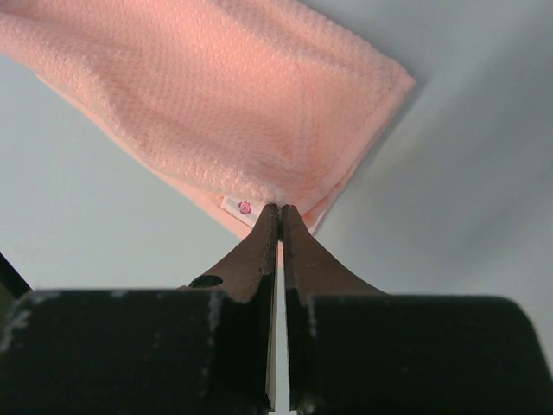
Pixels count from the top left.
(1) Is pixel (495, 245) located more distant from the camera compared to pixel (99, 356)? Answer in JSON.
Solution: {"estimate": true}
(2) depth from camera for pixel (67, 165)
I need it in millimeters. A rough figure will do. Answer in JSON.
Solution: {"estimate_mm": 289}
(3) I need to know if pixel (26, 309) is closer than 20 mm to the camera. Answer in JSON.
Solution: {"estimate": false}
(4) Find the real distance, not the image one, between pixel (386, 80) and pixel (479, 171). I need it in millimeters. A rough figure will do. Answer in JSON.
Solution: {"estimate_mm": 73}
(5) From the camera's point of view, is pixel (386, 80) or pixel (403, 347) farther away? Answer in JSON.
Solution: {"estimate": "pixel (386, 80)"}
